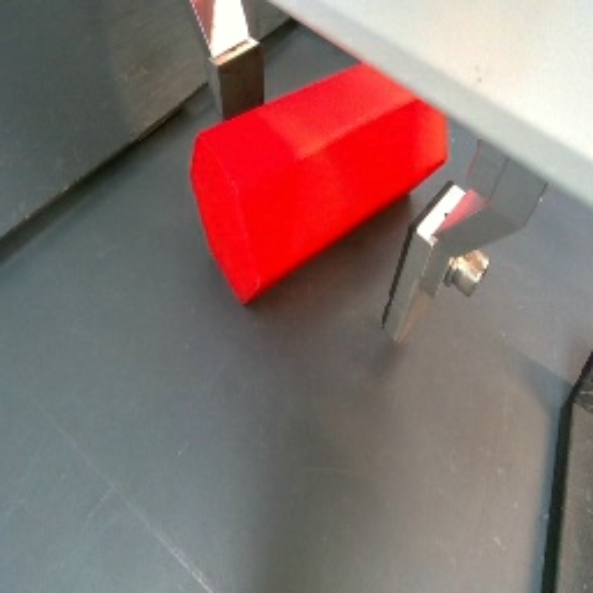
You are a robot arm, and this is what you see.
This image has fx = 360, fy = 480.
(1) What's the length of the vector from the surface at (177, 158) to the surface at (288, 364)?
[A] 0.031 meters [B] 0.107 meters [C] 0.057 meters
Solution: [B] 0.107 meters
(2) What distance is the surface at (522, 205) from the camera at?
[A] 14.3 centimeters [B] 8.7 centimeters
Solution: [B] 8.7 centimeters
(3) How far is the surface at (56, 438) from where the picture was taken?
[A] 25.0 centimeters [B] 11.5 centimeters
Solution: [B] 11.5 centimeters
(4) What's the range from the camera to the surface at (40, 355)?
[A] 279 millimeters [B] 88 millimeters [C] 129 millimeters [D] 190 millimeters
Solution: [C] 129 millimeters
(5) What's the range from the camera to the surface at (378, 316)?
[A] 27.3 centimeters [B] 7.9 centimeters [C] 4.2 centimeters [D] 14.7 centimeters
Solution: [D] 14.7 centimeters
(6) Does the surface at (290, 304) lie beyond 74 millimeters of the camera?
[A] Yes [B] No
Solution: [A] Yes
